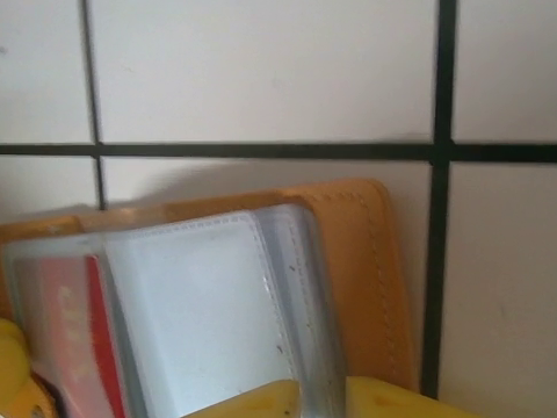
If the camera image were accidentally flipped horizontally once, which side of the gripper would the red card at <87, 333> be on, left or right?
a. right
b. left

a

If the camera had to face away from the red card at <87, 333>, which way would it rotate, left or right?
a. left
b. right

b

